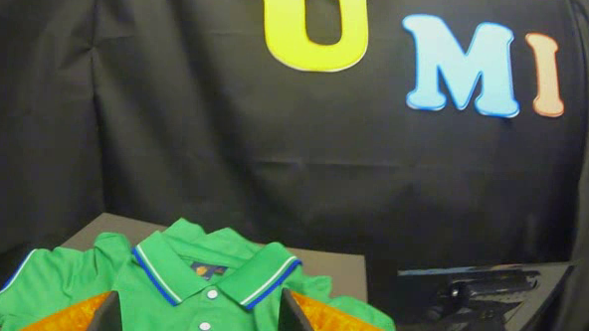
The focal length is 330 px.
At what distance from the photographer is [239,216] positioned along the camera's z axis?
37.64 inches

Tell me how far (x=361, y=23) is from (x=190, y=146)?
61.7 centimetres

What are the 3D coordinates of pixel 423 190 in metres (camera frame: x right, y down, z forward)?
(0.379, 0.078, 0.893)

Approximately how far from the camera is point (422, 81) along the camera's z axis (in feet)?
2.70

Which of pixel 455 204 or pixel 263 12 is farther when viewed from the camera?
pixel 455 204

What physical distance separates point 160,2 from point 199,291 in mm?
808

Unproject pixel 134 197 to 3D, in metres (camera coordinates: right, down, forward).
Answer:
(-0.456, 0.107, 0.855)

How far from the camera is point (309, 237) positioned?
37.86 inches

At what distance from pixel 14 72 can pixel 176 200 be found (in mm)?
622

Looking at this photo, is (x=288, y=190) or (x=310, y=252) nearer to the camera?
(x=310, y=252)

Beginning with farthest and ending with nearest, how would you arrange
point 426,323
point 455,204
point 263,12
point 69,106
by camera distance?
point 455,204
point 263,12
point 69,106
point 426,323

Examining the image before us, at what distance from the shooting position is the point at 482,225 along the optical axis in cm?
90.8

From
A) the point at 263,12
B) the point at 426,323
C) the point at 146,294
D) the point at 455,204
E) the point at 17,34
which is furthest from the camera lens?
the point at 455,204

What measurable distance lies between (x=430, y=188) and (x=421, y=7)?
0.57 m

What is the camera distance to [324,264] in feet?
1.24

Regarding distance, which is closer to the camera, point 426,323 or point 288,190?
point 426,323

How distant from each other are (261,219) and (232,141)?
0.28 metres

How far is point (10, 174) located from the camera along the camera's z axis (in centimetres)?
55.3

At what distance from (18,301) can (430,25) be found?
3.436 ft

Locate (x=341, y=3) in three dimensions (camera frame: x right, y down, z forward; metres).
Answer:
(0.157, -0.493, 0.778)

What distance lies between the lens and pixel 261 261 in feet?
0.95

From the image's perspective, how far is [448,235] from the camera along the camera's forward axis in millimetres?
923

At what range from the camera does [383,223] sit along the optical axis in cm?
93.0
